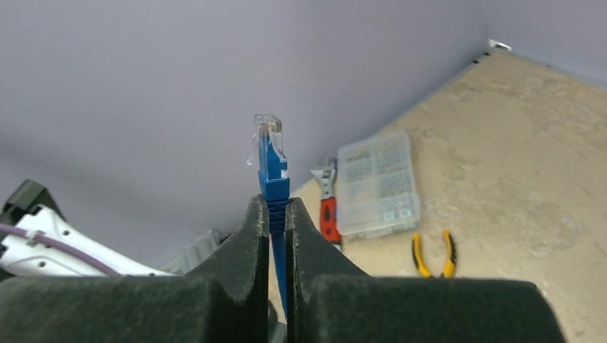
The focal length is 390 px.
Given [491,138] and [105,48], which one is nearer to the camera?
[105,48]

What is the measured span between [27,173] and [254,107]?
406 millimetres

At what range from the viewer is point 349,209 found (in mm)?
680

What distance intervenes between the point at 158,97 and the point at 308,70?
280 mm

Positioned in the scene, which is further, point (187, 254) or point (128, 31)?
point (187, 254)

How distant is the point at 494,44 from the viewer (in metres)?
0.869

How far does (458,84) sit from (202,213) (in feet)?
1.967

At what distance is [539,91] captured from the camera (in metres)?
0.715

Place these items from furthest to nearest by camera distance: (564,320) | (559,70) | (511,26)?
(511,26)
(559,70)
(564,320)

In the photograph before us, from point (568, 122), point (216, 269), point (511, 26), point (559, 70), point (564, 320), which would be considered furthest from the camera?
point (511, 26)

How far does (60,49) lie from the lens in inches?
21.97

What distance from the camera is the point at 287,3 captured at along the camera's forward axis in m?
0.660

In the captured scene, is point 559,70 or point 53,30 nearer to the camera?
point 53,30

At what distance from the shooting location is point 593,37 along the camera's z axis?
654 millimetres

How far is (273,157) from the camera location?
135mm

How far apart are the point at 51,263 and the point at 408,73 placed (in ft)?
2.390

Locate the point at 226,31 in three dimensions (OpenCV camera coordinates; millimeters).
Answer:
(-129, -233, 642)

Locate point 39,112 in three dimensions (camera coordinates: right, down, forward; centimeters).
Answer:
(-41.8, -9.4, 58.8)

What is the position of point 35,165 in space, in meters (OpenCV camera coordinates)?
(-0.451, -0.010, 0.628)

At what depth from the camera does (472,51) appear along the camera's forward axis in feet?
2.868

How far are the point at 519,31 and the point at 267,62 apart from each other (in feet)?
1.666

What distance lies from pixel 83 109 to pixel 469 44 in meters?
0.781

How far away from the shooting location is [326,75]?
0.762 meters
